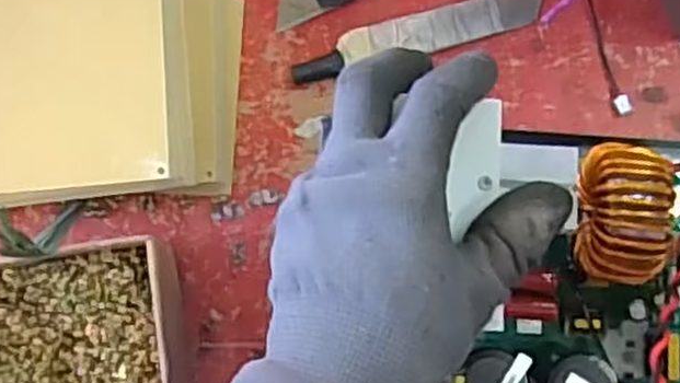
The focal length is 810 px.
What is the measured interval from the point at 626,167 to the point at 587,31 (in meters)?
0.179

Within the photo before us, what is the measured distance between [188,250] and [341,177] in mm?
222

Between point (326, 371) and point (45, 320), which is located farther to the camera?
point (45, 320)

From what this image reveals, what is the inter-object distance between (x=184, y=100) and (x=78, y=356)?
0.153 metres

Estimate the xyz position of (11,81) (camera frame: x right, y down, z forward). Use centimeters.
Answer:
(-18.0, -6.0, 44.6)

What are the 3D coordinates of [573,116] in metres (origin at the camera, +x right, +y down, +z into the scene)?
(0.139, -0.045, 0.480)

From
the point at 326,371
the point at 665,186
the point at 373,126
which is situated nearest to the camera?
the point at 326,371

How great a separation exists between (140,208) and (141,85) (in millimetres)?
80

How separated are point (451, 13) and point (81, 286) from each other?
264 millimetres

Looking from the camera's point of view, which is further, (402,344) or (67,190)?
(67,190)

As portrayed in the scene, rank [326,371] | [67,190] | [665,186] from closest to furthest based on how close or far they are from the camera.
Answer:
[326,371]
[665,186]
[67,190]

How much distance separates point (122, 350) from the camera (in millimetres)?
443

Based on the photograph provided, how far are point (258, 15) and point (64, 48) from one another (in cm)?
11.7

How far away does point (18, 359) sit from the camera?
17.87 inches

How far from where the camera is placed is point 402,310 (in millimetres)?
265

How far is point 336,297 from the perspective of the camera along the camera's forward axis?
27.1 cm

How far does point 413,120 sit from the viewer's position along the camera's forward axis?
0.931ft

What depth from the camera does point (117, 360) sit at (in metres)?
0.443

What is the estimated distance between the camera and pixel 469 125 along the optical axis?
0.315 metres

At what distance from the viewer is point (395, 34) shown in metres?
0.483

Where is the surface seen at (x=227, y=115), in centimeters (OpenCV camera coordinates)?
(-6.6, -4.5, 47.8)

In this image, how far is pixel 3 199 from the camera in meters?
0.415

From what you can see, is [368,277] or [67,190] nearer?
[368,277]
